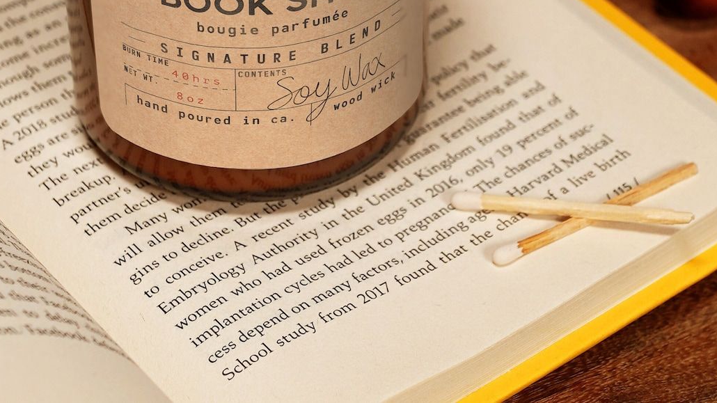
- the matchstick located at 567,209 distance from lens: 418 mm
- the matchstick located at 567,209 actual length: 49 mm
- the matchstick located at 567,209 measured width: 3 mm
